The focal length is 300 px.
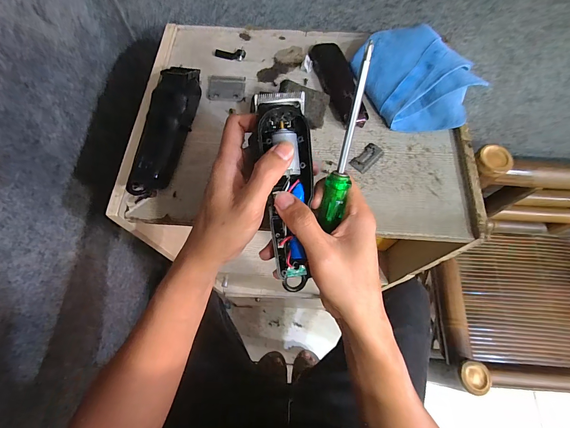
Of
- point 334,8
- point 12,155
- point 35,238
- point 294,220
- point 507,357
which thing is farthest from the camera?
point 507,357

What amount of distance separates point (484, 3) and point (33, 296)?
72.2 cm

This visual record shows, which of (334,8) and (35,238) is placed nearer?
(35,238)

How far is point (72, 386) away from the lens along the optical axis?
0.462 metres

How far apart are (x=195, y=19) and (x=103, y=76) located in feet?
0.620

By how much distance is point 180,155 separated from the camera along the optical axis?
34.8 centimetres

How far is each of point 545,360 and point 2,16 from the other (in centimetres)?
127.2

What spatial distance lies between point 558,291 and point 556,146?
468mm

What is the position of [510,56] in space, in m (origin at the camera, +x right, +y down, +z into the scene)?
(0.363, -0.253, 0.478)

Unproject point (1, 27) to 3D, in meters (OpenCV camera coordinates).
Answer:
(-0.314, -0.206, 0.329)

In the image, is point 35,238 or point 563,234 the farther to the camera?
point 563,234

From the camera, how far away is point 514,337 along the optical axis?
0.832m

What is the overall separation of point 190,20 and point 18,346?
0.505 m

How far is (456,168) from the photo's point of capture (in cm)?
34.0

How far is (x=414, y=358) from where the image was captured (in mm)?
590

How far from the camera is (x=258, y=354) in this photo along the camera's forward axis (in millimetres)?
1093

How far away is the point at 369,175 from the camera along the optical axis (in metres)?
0.342

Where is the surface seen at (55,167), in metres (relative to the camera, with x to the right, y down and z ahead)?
(-0.314, -0.063, 0.406)

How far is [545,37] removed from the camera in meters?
0.445

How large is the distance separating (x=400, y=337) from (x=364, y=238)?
458 mm

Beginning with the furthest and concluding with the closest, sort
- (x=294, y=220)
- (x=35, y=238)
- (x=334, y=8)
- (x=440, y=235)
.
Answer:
(x=334, y=8)
(x=35, y=238)
(x=440, y=235)
(x=294, y=220)

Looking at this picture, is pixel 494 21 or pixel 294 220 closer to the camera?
pixel 294 220

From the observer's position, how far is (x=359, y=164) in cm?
34.7
